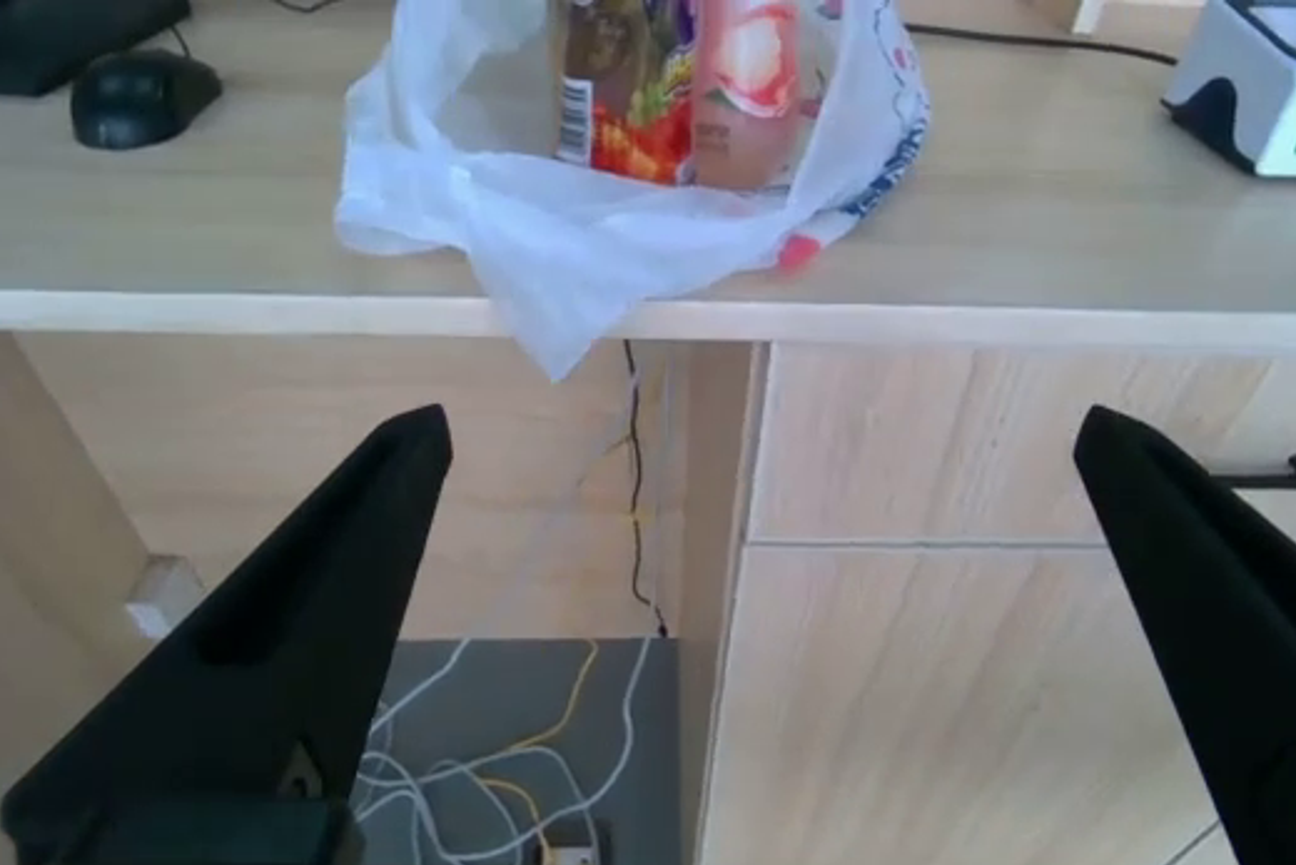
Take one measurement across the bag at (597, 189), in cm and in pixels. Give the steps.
Actual span: about 23.6 cm
Edge pixels: (342, 189), (891, 189)
Span in pixels = 891 - 342 = 549 px
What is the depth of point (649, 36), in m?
0.299
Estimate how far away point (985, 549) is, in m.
0.441
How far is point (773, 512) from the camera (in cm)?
41.4
